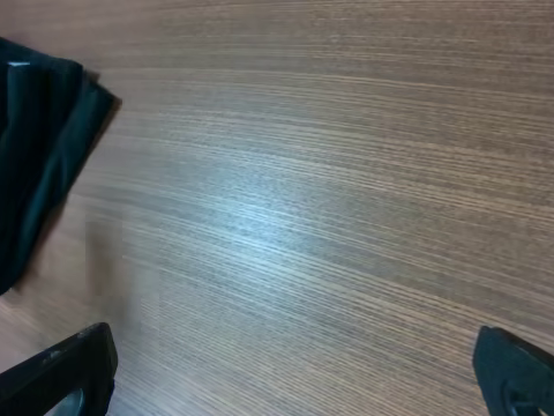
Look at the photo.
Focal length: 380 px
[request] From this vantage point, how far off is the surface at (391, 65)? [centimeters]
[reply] It's 25.9 cm away.
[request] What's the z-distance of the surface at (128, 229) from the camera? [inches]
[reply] It's roughly 13.6 in from the lens.
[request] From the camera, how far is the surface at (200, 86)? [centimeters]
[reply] Maybe 34.4 cm.
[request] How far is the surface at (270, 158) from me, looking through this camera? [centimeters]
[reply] 29.0 cm.
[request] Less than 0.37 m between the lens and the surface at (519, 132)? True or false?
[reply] true
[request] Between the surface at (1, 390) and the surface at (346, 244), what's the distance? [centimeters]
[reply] About 20.4 cm, straight-line.
